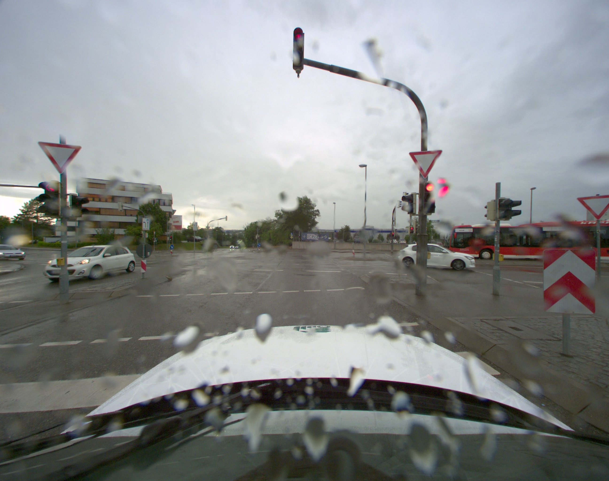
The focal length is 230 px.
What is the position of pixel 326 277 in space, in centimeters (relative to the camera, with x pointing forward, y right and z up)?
(927, 74, -155)

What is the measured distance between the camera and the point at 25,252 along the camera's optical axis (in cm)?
2230

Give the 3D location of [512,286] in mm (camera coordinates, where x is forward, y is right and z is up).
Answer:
(2941, 2627, -601)

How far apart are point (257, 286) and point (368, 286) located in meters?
3.68

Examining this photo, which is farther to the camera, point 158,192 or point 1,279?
point 158,192

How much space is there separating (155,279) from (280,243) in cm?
5696

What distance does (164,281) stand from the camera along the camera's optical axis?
905cm

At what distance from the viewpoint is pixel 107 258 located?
11.0 meters

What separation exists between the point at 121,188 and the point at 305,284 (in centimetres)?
6935

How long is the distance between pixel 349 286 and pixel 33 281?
44.3 ft

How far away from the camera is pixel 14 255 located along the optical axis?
21128 mm

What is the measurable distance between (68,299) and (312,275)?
24.7 ft

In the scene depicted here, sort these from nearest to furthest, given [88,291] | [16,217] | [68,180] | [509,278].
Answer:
[509,278] < [68,180] < [88,291] < [16,217]

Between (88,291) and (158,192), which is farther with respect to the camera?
(158,192)

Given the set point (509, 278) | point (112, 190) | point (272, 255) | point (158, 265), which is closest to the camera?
point (509, 278)

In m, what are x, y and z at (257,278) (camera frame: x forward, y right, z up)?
(9.44, -2.13, -1.63)

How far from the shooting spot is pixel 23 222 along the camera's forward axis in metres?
75.1

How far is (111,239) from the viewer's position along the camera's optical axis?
5191 centimetres

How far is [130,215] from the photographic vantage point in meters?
58.1

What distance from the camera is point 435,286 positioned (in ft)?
24.5

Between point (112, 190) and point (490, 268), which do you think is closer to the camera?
point (490, 268)

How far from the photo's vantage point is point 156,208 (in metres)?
54.0

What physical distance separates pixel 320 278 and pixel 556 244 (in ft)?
67.9
